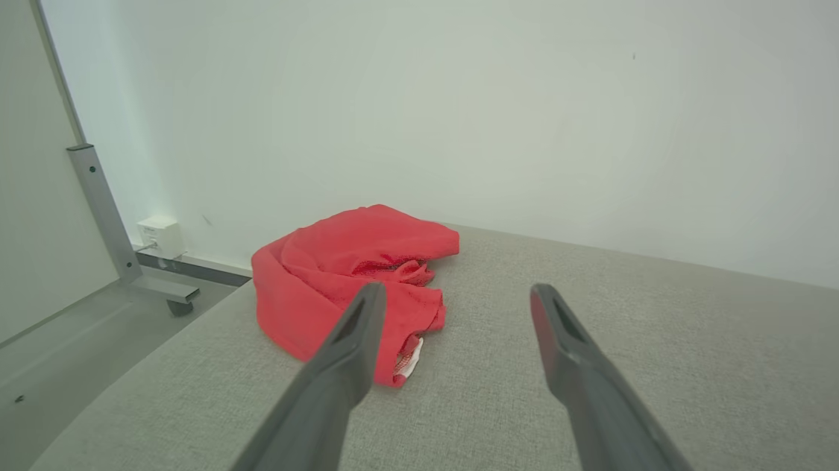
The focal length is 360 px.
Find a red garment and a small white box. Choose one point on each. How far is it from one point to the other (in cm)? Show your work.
Red garment: at (340, 276), depth ≈ 32.4 cm
Small white box: at (159, 234), depth ≈ 87.2 cm
Gap across the image ≈ 61.0 cm
Depth gap = 87.2 − 32.4 = 54.8 cm
Distance = √(gap across the image² + depth gap²) = √(61.0² + 54.8²) = 82.0 cm
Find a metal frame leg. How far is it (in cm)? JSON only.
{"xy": [104, 216], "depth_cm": 77.0}
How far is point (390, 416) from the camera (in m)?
0.24
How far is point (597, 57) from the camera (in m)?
0.55
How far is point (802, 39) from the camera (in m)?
0.48
